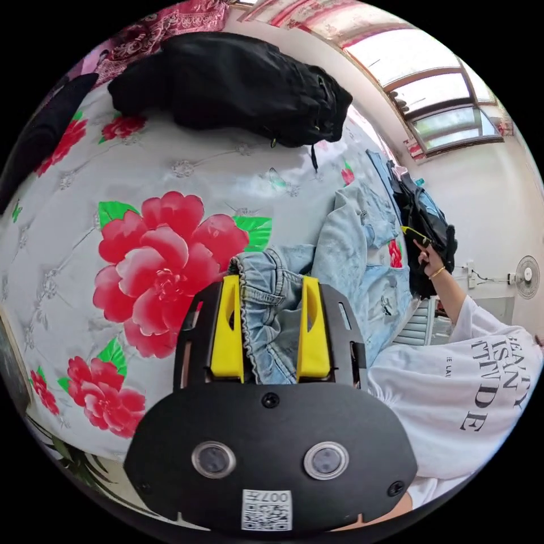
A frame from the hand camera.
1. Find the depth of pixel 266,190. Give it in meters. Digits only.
0.254
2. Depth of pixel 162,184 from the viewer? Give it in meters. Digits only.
0.162
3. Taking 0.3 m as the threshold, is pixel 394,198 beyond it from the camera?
yep
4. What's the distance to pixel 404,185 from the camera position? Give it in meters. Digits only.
0.776
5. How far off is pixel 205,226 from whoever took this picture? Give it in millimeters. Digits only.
194
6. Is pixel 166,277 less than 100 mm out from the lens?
nope
